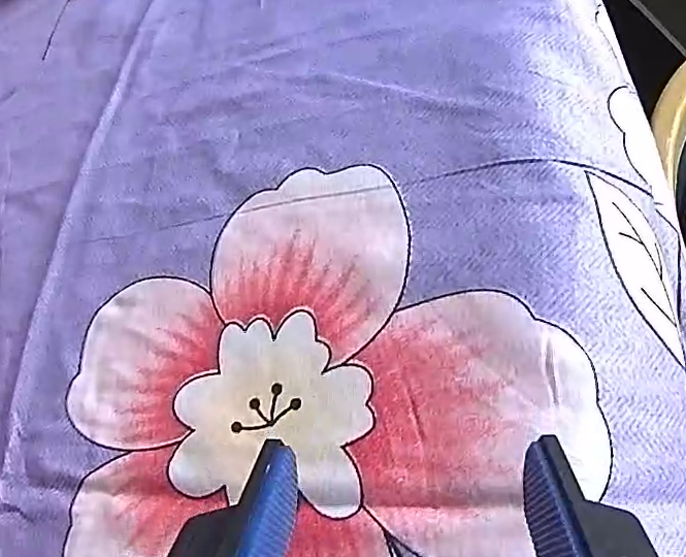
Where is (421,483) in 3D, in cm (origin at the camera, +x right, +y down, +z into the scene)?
(1.9, 5.2, 15.4)

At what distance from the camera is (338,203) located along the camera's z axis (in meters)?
0.20

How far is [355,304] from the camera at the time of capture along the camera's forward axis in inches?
7.28

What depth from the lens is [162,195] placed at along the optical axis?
0.24 metres

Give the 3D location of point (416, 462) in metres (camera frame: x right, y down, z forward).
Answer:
(0.018, 0.047, 0.157)

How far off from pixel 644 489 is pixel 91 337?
18.6 centimetres

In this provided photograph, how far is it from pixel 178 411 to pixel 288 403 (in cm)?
3.7

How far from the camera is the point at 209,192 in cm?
22.8

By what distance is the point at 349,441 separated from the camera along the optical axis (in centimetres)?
16.5

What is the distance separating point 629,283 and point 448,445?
6.9 cm

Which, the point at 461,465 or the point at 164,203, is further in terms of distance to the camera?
the point at 164,203

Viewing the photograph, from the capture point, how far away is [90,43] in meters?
0.33

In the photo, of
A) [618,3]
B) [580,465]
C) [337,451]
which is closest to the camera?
[580,465]

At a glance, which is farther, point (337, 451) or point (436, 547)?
point (337, 451)

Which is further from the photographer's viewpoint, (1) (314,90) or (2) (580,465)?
(1) (314,90)

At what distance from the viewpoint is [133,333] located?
0.691 feet

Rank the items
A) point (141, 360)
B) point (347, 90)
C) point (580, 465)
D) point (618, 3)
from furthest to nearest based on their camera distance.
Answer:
point (618, 3) > point (347, 90) > point (141, 360) > point (580, 465)

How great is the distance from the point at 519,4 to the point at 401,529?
0.19 metres

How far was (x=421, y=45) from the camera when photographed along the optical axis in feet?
0.75

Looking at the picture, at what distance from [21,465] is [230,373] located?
92mm

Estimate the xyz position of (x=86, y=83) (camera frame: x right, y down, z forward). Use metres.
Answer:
(-0.136, -0.103, 0.304)

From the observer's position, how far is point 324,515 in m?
0.16

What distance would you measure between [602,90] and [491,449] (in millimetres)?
130
